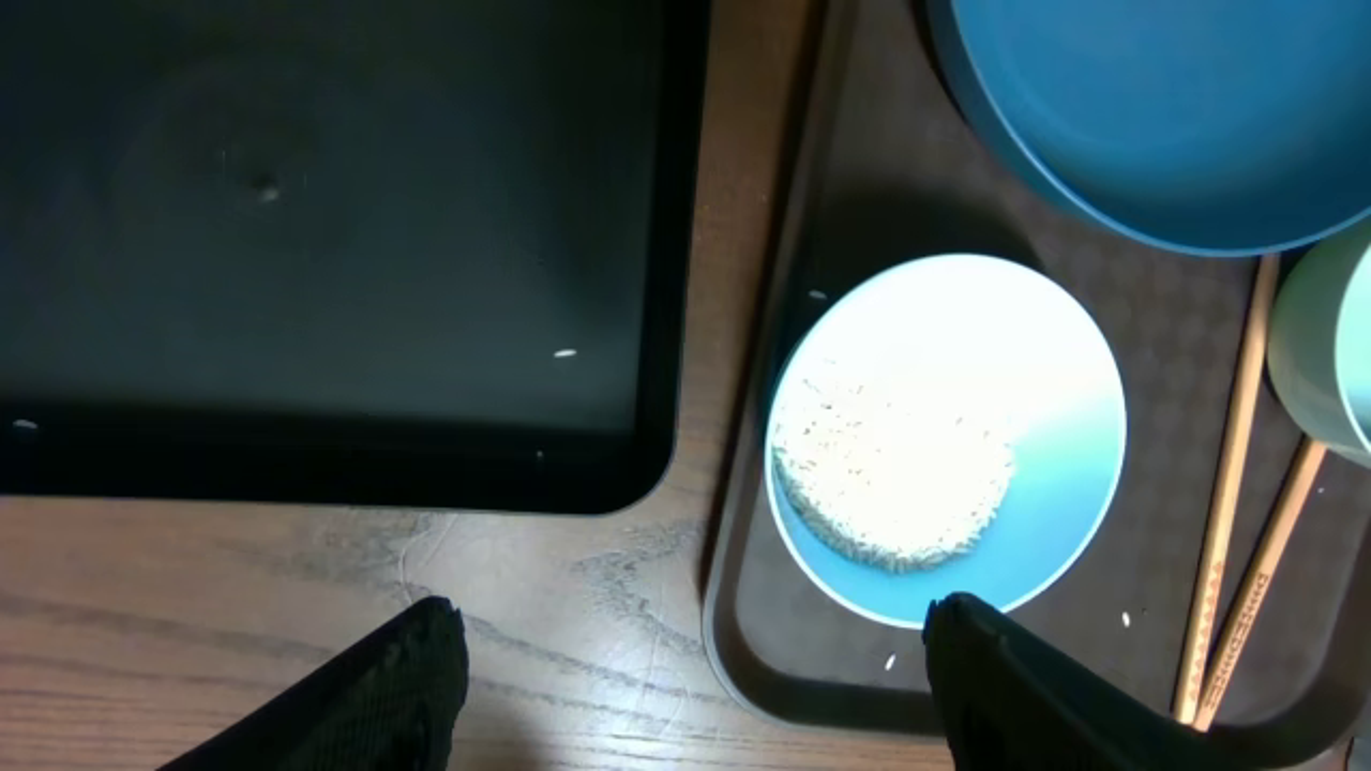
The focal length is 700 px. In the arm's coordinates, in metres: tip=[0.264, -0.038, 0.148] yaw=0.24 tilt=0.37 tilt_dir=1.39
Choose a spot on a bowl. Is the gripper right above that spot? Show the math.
Bowl: at (965, 313)
Going straight down, the gripper lands at: (618, 431)
Error right in the picture: about 0.115 m
Error up in the picture: about 0.043 m
Picture right, in the arm's axes = (cos(yaw), sin(yaw)) = (cos(0.24), sin(0.24)) = (0.971, 0.238)
Picture up, in the arm's axes = (-sin(yaw), cos(yaw)) = (-0.238, 0.971)
Move = error right * picture right + error up * picture up = 0.115 * (0.971, 0.238) + 0.043 * (-0.238, 0.971) = (0.101, 0.069) m
New position = tip + move = (0.264, -0.038) + (0.101, 0.069) = (0.365, 0.031) m
Length of the move = sqrt(0.101^2 + 0.069^2) = 0.122 m
Lined up (within 0.02 m)? 0.122 >= 0.02, so no
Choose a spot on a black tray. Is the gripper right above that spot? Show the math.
Black tray: at (350, 195)
Going straight down, the gripper lands at: (618, 431)
Error right in the picture: about -0.088 m
Error up in the picture: about 0.079 m
Picture right, in the arm's axes = (cos(yaw), sin(yaw)) = (cos(0.24), sin(0.24)) = (0.971, 0.238)
Picture up, in the arm's axes = (-sin(yaw), cos(yaw)) = (-0.238, 0.971)
Move = error right * picture right + error up * picture up = -0.088 * (0.971, 0.238) + 0.079 * (-0.238, 0.971) = (-0.104, 0.056) m
New position = tip + move = (0.264, -0.038) + (-0.104, 0.056) = (0.160, 0.018) m
Length of the move = sqrt((-0.104)^2 + 0.056^2) = 0.118 m
Lined up (within 0.02 m)? 0.118 >= 0.02, so no
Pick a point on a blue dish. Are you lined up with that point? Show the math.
Blue dish: at (1172, 110)
Going straight down, the gripper lands at: (618, 431)
Error right in the picture: about 0.208 m
Error up in the picture: about 0.120 m
Picture right, in the arm's axes = (cos(yaw), sin(yaw)) = (cos(0.24), sin(0.24)) = (0.971, 0.238)
Picture up, in the arm's axes = (-sin(yaw), cos(yaw)) = (-0.238, 0.971)
Move = error right * picture right + error up * picture up = 0.208 * (0.971, 0.238) + 0.120 * (-0.238, 0.971) = (0.173, 0.166) m
New position = tip + move = (0.264, -0.038) + (0.173, 0.166) = (0.437, 0.128) m
Length of the move = sqrt(0.173^2 + 0.166^2) = 0.240 m
Lined up (within 0.02 m)? 0.240 >= 0.02, so no
